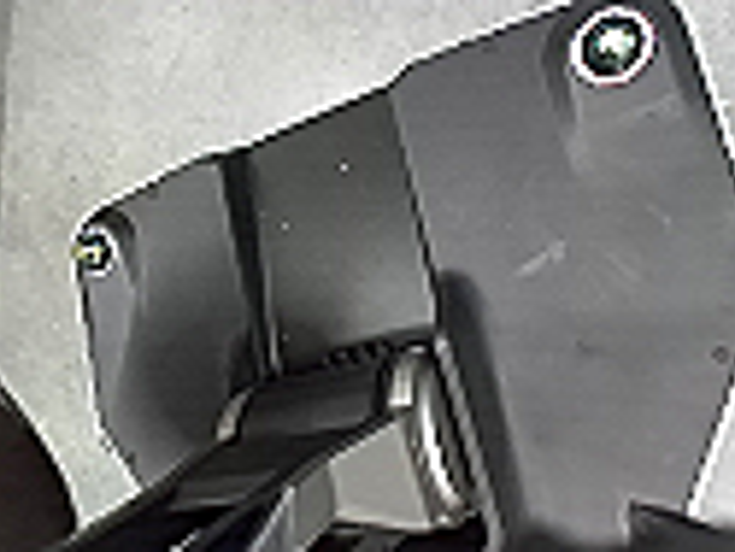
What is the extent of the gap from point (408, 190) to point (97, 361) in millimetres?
380

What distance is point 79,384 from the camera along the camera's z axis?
3.374 ft

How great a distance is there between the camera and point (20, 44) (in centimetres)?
101.5

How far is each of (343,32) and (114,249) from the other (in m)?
0.44

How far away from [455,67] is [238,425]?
0.34 meters

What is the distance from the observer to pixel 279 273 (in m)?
0.54

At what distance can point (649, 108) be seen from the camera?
365 mm

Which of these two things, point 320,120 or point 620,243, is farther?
point 320,120

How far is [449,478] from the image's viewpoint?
1.188 feet

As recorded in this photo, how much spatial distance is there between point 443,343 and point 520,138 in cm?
16.9

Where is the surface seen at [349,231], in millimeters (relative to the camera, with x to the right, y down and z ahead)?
(-16, -42, 505)

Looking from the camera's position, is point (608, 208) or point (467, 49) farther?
point (467, 49)

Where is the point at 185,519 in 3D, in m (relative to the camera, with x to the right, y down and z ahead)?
(-0.105, 0.141, 0.310)

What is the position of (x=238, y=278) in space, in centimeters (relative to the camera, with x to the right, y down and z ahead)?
(-12.6, 0.3, 52.4)

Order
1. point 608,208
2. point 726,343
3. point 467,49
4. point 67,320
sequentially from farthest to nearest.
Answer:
point 67,320, point 467,49, point 608,208, point 726,343

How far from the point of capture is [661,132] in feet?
1.19

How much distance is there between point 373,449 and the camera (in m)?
0.34

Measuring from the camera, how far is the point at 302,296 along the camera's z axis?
524 mm

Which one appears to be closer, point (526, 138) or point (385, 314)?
point (526, 138)

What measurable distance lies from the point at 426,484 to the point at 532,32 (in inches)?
13.60

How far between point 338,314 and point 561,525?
0.25 metres

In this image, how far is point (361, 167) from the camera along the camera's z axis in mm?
507

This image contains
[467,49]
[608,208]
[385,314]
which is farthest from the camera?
[385,314]
